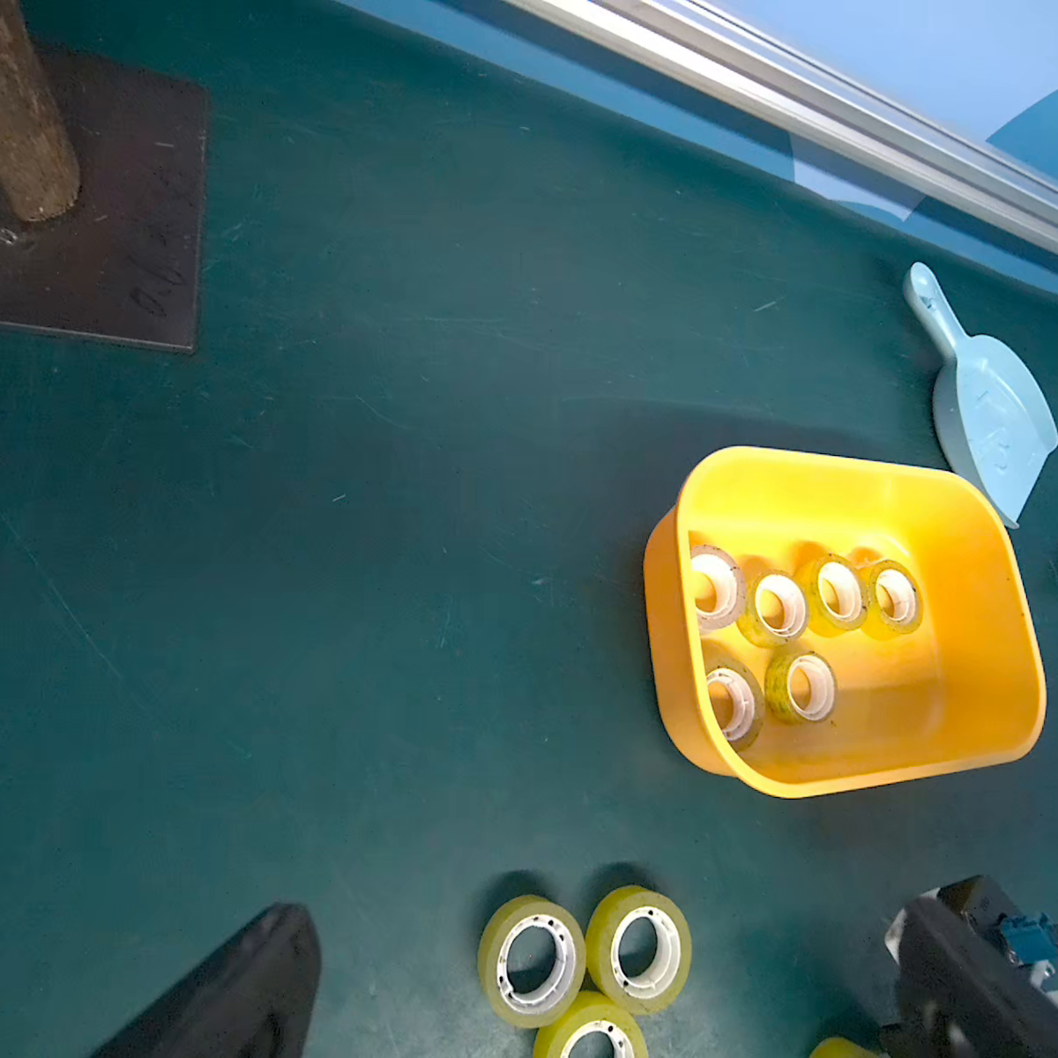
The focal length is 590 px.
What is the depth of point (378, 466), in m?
0.292
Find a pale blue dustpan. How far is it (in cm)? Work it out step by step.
Location: (984, 412)
Opposite edges: (920, 262), (1027, 498)
Apparent size = sqrt((1027 - 920)**2 + (498 - 262)**2) = 259 px
Physical size ~ 19.9 cm
Distance = focal length * physical size / apparent size = 590 * 19.9 / 259 = 45.3 cm
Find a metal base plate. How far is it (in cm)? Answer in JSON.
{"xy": [134, 212], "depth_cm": 27.5}
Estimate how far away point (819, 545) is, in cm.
38.8
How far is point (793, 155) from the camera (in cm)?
45.9
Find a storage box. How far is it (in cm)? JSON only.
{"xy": [990, 642], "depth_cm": 37.3}
